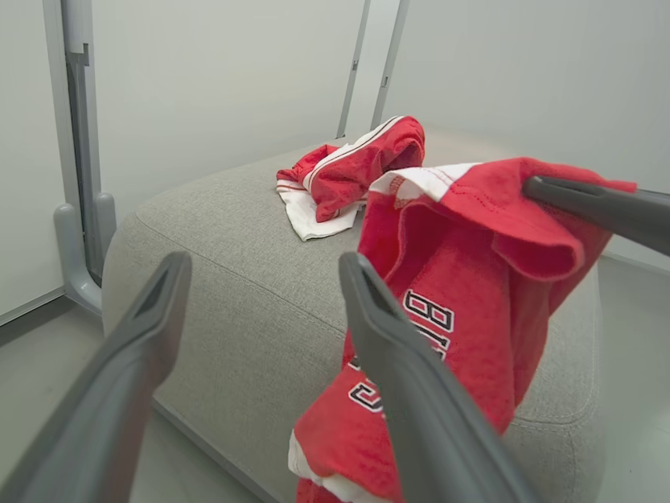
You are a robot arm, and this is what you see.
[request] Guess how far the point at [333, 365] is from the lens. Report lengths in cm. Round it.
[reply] Approximately 34 cm.
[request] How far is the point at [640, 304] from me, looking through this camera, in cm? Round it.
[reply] Around 118 cm.
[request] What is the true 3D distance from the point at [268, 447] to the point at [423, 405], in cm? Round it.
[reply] About 38 cm.
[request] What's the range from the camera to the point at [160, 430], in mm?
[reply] About 571 mm.
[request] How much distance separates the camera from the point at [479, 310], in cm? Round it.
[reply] I'd estimate 18 cm.
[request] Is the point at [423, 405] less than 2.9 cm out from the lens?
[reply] no
